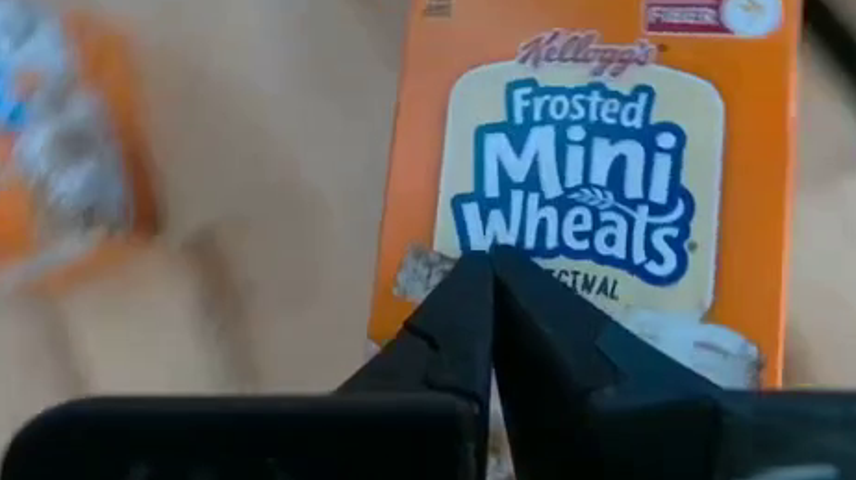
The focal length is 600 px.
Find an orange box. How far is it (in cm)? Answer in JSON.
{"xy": [593, 151], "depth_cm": 10.5}
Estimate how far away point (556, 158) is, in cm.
10.6
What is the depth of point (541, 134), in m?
0.107
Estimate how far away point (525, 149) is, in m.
0.108
